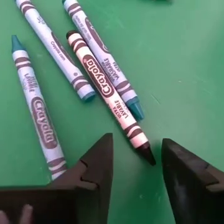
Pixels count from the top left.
**Question:** the brown crayon at pixel (106, 93) less than 20 mm from the end effector fingertips
Reply YES or NO.
**Answer:** NO

